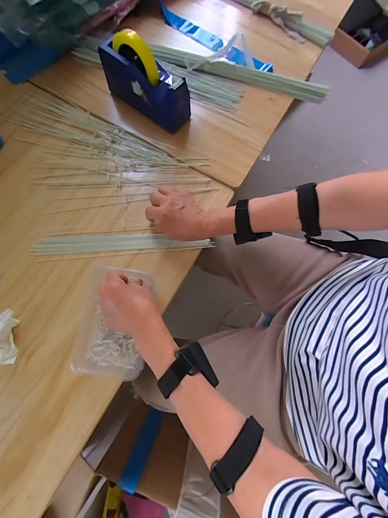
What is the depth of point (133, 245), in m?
0.47
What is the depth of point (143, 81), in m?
0.46
